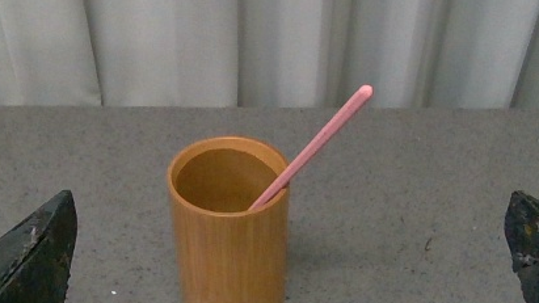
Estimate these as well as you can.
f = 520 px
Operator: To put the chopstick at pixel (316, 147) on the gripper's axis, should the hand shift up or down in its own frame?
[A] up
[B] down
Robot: B
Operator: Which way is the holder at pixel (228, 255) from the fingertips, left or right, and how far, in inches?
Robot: Left 0.6 inches
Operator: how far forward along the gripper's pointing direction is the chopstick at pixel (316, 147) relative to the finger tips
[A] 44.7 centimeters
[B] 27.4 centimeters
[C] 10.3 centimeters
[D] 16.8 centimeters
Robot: D
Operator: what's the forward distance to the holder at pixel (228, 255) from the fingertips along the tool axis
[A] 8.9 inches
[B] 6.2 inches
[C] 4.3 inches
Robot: B
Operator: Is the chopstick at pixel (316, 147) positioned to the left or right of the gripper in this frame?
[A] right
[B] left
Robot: A
